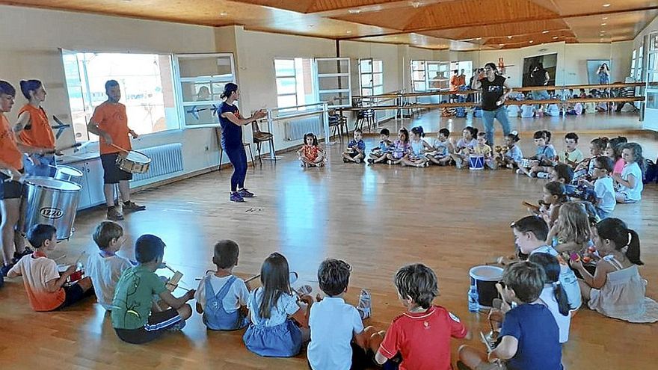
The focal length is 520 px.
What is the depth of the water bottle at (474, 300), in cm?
301.0
